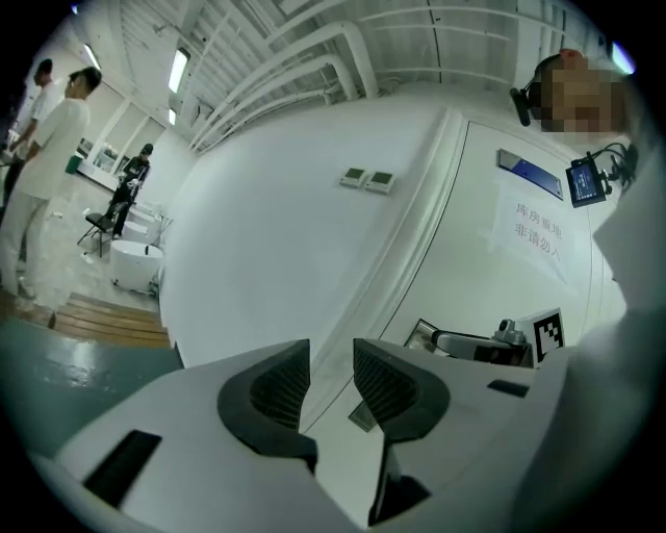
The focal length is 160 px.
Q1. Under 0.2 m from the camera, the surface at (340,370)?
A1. nope

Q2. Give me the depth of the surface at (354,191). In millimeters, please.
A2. 530 mm

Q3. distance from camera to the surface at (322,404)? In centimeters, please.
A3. 36.7 cm

